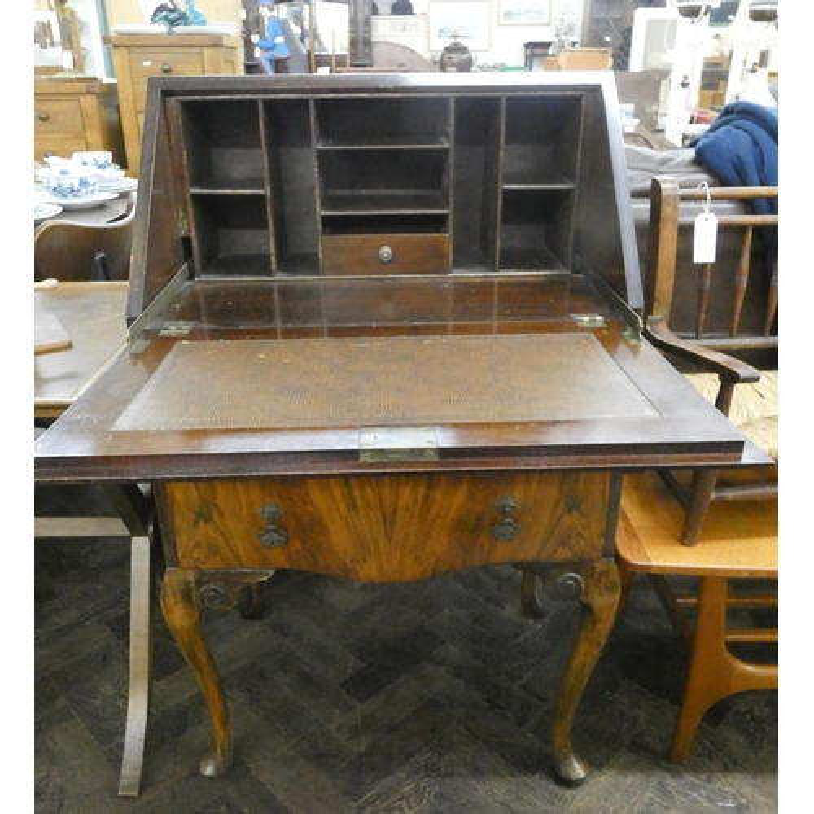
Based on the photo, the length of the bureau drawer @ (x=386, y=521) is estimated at 0.69 metres.
